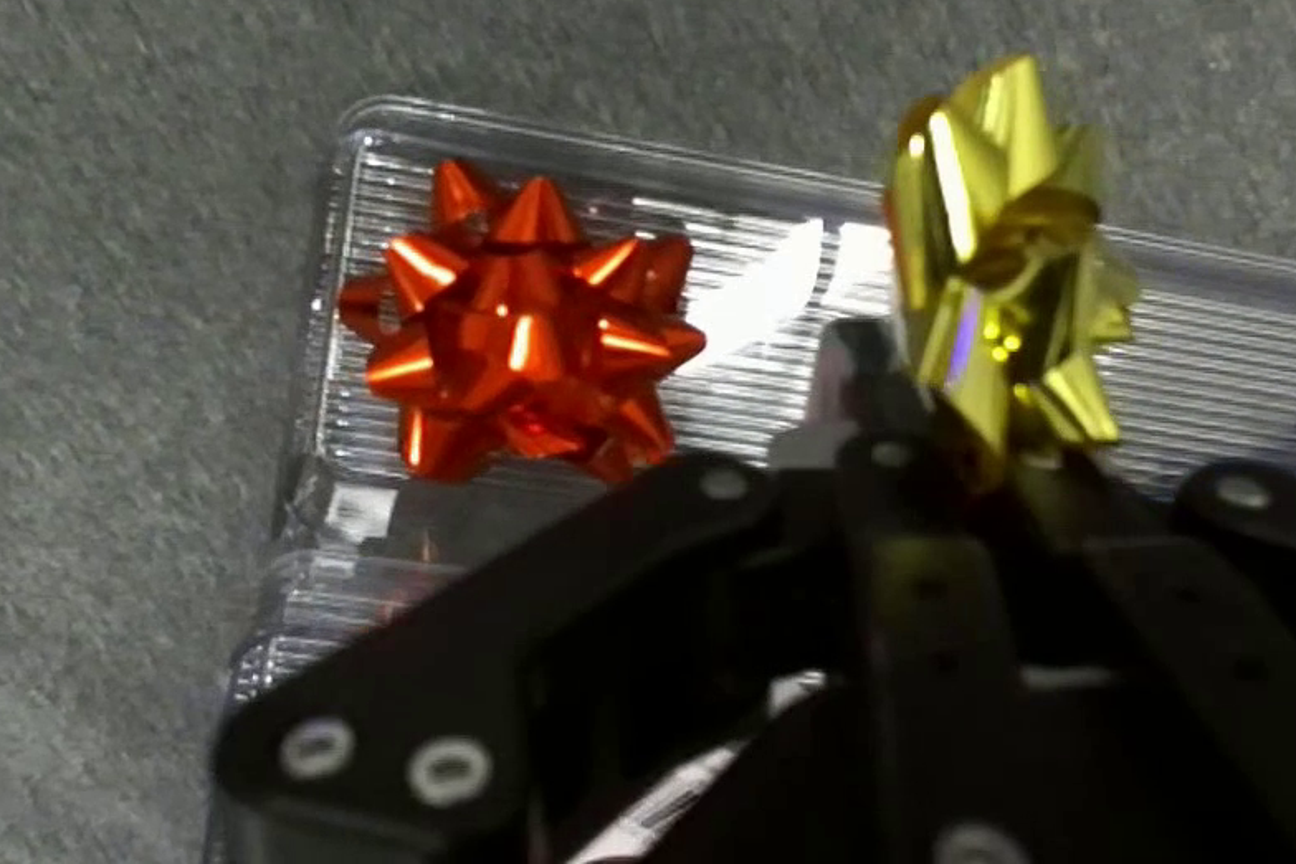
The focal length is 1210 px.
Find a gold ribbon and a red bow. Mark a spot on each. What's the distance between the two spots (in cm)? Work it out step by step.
Gold ribbon: pixel (1007, 235), depth ≈ 13.4 cm
Red bow: pixel (521, 337), depth ≈ 22.2 cm
Offset across the image ≈ 6.8 cm
Depth offset = 22.2 - 13.4 = 8.8 cm
Distance = √(offset across the image² + depth offset²) = √(6.8² + 8.8²) = 11.1 cm
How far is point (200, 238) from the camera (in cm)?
24.4
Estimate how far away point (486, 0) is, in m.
0.240
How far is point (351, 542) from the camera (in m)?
0.259
